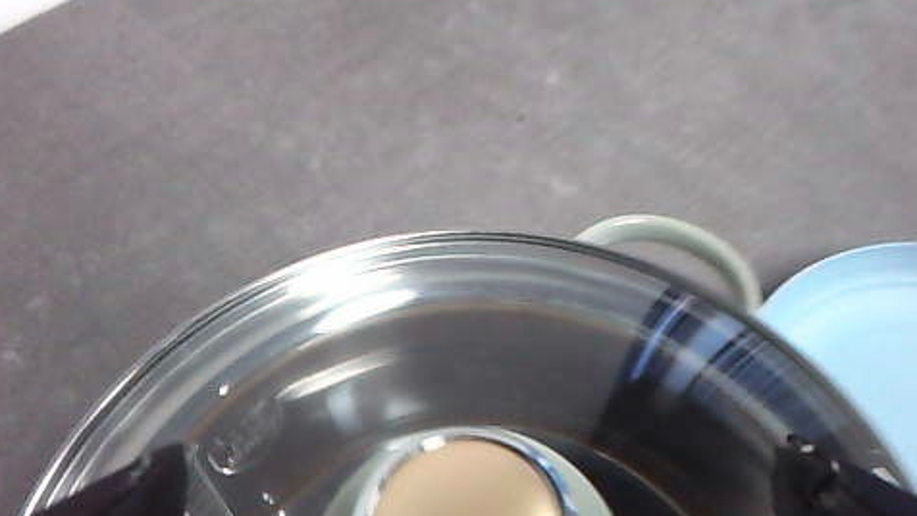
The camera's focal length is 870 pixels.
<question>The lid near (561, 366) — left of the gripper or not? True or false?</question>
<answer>false</answer>
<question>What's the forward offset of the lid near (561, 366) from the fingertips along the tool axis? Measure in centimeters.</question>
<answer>about 15.8 cm</answer>
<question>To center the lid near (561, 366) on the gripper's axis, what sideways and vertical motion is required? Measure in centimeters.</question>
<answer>2.7 cm to the right, 5.8 cm down</answer>
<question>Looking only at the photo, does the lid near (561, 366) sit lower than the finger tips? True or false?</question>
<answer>false</answer>
